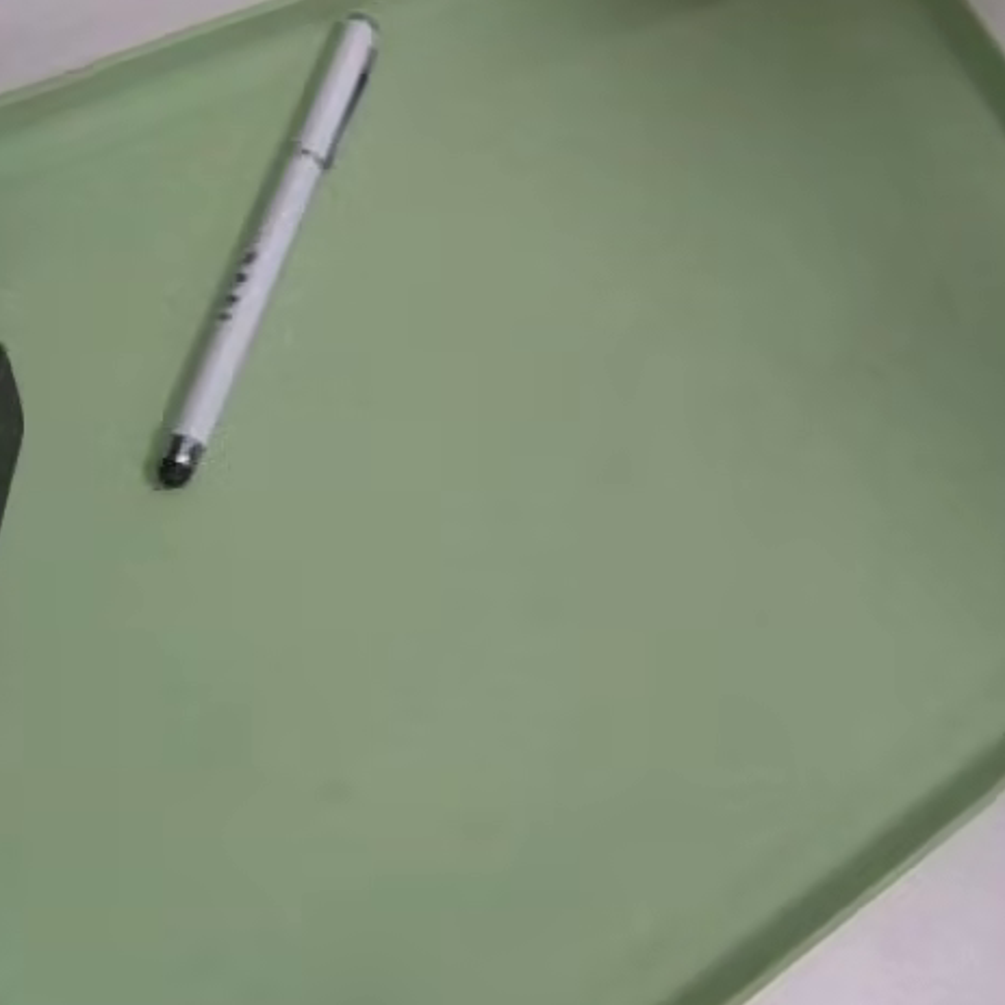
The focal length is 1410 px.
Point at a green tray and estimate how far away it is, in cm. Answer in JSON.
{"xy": [474, 717], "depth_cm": 32.7}
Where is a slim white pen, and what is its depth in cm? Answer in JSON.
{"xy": [348, 61], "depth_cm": 36.8}
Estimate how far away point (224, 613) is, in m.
0.318
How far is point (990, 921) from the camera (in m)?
0.347
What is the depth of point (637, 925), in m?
0.321
